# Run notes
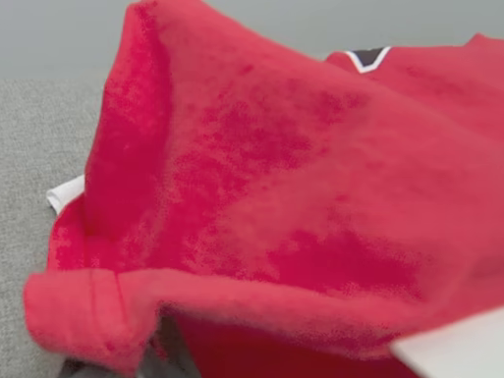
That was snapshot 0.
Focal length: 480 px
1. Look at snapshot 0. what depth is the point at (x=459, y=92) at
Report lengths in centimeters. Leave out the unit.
20.9
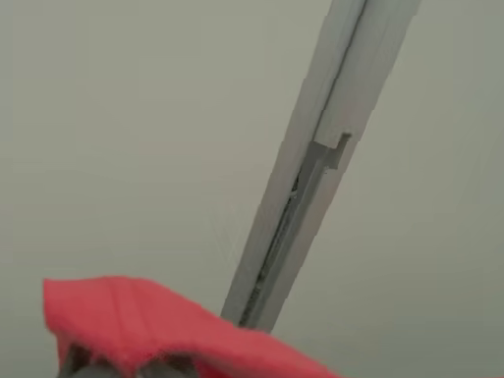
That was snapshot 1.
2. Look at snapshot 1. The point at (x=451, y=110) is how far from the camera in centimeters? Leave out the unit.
52.4
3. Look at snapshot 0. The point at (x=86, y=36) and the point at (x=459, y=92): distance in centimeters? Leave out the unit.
49.6
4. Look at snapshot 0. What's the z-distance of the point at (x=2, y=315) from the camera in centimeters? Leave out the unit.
13.2
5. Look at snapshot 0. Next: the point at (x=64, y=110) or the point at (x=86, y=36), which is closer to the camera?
point at (x=64, y=110)
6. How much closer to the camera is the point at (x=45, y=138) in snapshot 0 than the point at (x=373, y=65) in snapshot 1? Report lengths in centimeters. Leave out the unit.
25.8
